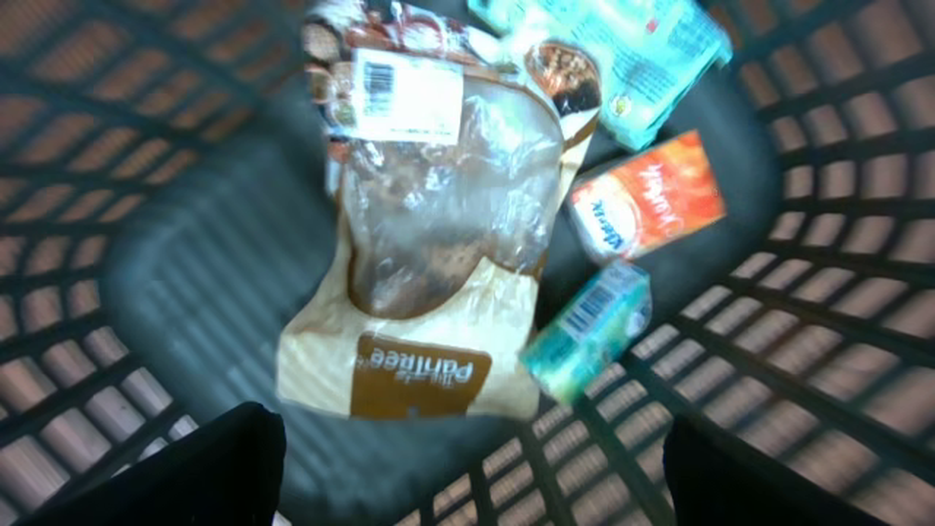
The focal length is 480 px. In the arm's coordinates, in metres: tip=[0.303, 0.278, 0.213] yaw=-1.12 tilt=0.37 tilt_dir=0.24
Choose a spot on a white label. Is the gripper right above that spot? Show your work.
White label: at (406, 97)
Going straight down, the gripper lands at: (444, 302)
Error right in the image ~ -0.019 m
Error up in the image ~ 0.099 m
Image right, in the arm's axes = (cos(yaw), sin(yaw)) = (cos(-1.12), sin(-1.12)) = (0.436, -0.900)
Image up, in the arm's axes = (-sin(yaw), cos(yaw)) = (0.900, 0.436)
Move = error right * image right + error up * image up = -0.019 * (0.436, -0.900) + 0.099 * (0.900, 0.436) = (0.081, 0.060) m
New position = tip + move = (0.303, 0.278) + (0.081, 0.060) = (0.384, 0.338) m
Length of the move = sqrt(0.081**2 + 0.060**2) = 0.101 m
Lined up (within 0.02 m)? 0.101 >= 0.02, so no
